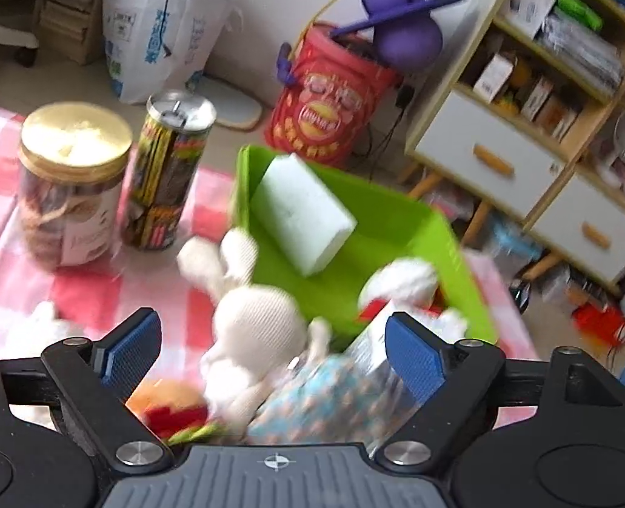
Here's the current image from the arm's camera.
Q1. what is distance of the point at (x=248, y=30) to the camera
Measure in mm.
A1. About 1217 millimeters.

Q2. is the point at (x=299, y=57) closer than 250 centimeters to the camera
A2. yes

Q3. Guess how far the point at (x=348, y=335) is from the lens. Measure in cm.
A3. The camera is 32.5 centimeters from the point at (x=348, y=335).

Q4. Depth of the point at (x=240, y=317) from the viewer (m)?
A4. About 0.258 meters.

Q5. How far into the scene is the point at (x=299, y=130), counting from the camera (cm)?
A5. The camera is 112.6 centimeters from the point at (x=299, y=130).

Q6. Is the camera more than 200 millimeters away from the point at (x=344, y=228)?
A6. yes

